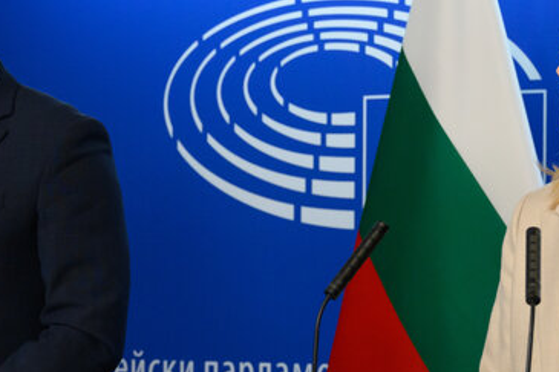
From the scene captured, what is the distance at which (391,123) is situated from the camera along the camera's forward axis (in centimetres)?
415

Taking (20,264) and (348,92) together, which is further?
(348,92)

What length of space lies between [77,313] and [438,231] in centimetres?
169

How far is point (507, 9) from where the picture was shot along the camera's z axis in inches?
171

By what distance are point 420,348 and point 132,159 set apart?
1347 millimetres

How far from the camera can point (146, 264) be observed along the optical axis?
4.78 metres

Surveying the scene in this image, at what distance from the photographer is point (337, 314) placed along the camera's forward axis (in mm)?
4490

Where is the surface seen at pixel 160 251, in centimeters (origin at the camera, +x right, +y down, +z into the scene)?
(-40, 22, 477)

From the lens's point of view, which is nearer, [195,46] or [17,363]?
[17,363]

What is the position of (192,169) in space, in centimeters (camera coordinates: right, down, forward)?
(-29, -6, 473)

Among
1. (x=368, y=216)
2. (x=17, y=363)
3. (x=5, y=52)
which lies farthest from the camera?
(x=5, y=52)

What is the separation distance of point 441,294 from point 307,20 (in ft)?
3.66

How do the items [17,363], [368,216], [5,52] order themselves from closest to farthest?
[17,363], [368,216], [5,52]

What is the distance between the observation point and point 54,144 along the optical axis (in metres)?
2.63

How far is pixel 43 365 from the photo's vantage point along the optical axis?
2.45 metres

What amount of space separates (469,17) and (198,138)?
42.0 inches

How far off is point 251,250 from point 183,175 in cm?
35

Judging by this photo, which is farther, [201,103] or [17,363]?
[201,103]

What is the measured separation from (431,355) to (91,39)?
1723mm

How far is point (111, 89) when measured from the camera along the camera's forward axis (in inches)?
191

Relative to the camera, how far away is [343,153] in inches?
177

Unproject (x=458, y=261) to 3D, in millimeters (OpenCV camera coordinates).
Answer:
(497, 208, 3944)

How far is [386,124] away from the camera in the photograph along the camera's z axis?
4.15 metres
